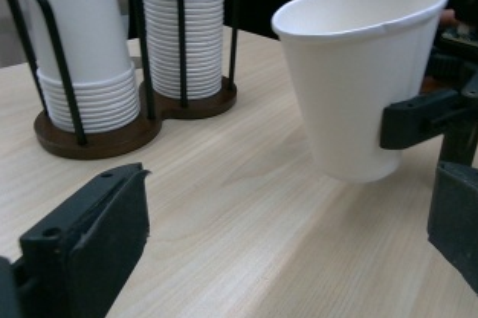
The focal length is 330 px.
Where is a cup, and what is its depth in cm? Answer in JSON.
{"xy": [371, 58], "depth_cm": 14.1}
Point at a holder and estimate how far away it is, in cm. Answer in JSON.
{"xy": [80, 146], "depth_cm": 26.2}
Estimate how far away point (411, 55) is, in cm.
14.6
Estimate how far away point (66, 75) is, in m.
0.229
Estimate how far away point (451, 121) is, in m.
0.166
